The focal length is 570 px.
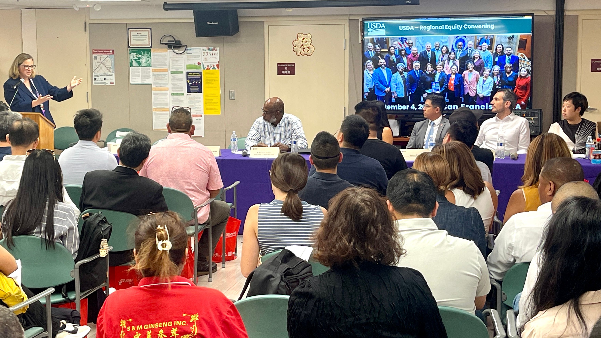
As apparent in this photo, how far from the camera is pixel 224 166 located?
540 cm

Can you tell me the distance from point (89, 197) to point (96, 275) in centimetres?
64

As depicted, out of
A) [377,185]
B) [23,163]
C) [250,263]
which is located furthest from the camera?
[377,185]

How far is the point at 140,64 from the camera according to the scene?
27.1 ft

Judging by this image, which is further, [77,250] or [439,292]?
[77,250]

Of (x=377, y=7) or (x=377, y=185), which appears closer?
(x=377, y=185)

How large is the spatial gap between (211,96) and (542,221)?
6.18 m

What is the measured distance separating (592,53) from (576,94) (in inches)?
66.7

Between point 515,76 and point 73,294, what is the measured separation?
5.82 m

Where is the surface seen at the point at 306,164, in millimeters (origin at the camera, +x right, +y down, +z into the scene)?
(29, -20, 2857)

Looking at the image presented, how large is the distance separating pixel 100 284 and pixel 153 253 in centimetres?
171

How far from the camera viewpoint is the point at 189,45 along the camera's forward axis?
26.5ft

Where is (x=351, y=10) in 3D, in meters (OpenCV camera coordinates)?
(0.68, -2.09, 7.60)

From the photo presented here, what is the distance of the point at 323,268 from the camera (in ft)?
8.13

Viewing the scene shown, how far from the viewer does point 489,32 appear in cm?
704

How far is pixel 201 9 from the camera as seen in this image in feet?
24.7

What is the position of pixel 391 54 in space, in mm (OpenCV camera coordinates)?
(1150, -1452, 7297)

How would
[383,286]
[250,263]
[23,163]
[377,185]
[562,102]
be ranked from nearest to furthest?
[383,286], [250,263], [23,163], [377,185], [562,102]

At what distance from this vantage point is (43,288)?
2.85 m

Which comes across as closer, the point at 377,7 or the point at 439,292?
the point at 439,292

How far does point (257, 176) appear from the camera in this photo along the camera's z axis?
538 cm

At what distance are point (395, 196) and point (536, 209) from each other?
1.57 meters

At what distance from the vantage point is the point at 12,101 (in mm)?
6551
